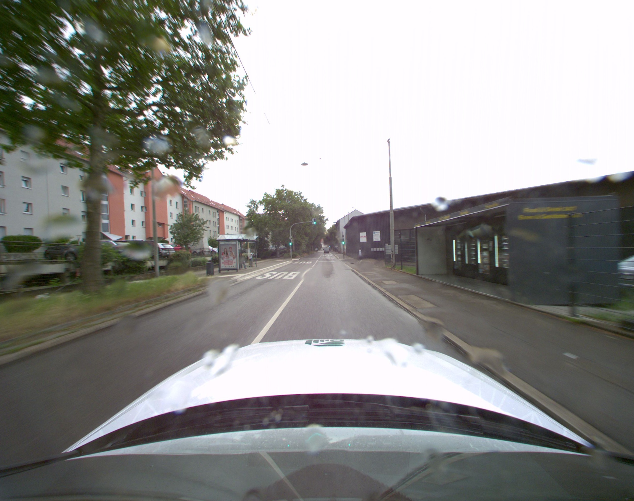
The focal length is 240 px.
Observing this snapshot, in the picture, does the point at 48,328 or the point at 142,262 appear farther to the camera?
the point at 142,262

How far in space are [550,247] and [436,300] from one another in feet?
9.36

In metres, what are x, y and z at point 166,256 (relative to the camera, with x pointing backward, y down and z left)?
(-21.70, 0.67, 14.17)

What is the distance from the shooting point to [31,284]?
417 inches

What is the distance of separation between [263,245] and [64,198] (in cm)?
2896

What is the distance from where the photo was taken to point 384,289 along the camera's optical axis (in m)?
8.63

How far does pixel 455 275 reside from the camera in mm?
10888

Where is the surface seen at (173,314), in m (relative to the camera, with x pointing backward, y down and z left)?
(-5.96, 1.61, 3.73)

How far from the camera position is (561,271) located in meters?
5.78

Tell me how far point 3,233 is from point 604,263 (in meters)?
41.8

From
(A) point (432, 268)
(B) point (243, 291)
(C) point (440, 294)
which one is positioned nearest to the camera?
(C) point (440, 294)

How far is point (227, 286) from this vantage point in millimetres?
10283

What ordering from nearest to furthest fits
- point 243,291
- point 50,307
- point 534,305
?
1. point 50,307
2. point 534,305
3. point 243,291

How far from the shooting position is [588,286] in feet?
18.9

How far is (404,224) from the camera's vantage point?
26667 millimetres

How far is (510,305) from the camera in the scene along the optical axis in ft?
18.0

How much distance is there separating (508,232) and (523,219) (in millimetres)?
433

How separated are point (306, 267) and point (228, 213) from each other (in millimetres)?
67829

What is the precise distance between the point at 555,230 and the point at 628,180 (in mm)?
17587

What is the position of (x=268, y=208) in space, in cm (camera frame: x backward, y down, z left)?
(-4433, -743, 984)

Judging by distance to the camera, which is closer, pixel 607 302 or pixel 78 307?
pixel 78 307

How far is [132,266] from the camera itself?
576 inches

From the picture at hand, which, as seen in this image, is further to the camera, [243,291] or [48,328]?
[243,291]
